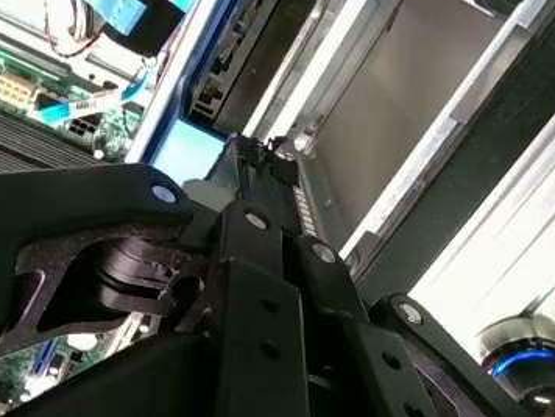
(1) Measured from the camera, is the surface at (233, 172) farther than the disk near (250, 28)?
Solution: No
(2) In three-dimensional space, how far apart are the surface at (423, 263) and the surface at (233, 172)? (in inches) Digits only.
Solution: 4
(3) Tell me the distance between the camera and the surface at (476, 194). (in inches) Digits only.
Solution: 8
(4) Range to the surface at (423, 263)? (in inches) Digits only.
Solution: 8
